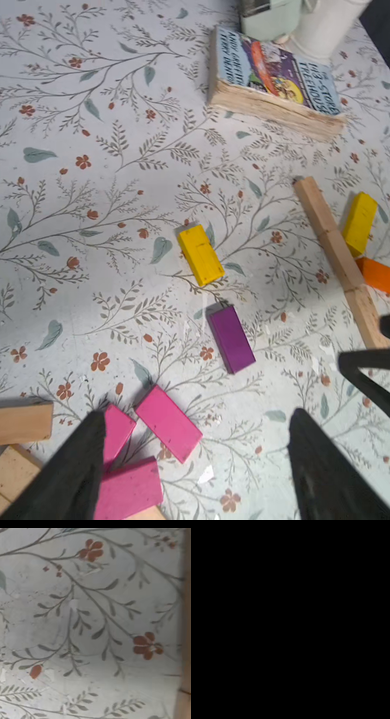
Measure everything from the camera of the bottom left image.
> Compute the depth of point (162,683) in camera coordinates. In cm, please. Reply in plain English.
The camera is separated from point (162,683) by 21.0 cm.
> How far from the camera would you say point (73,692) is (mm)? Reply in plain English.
Point (73,692) sits 197 mm from the camera.
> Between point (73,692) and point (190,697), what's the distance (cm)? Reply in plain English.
The straight-line distance between point (73,692) and point (190,697) is 7.2 cm.
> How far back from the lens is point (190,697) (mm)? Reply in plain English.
In this image, the depth of point (190,697) is roughly 198 mm.
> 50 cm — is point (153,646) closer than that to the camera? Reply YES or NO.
YES
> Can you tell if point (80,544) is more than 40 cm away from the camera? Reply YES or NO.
NO
